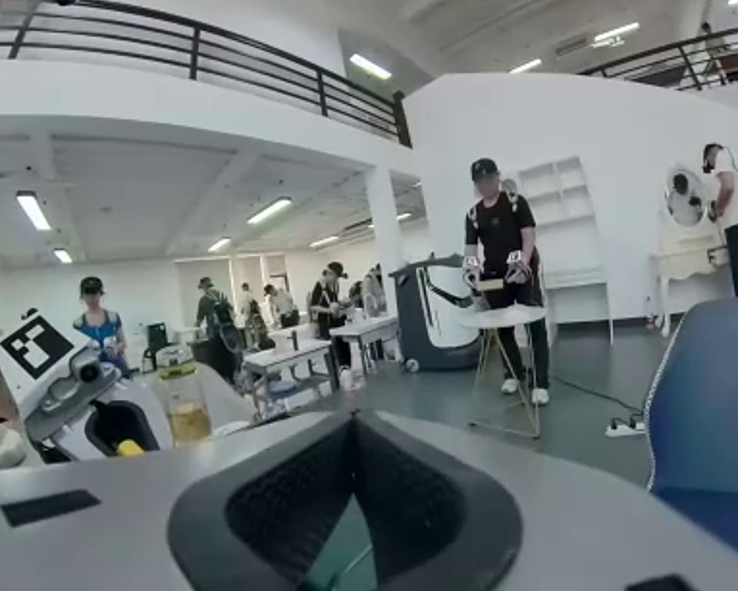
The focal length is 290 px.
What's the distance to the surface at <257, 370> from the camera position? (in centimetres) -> About 234.8 cm.
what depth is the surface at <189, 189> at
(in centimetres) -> Maybe 329.9 cm.
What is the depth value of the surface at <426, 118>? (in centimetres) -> Maybe 373.1 cm.
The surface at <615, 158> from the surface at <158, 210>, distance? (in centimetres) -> I get 588.5 cm.
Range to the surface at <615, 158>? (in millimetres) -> About 2306 mm.
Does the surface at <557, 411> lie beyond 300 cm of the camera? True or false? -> False
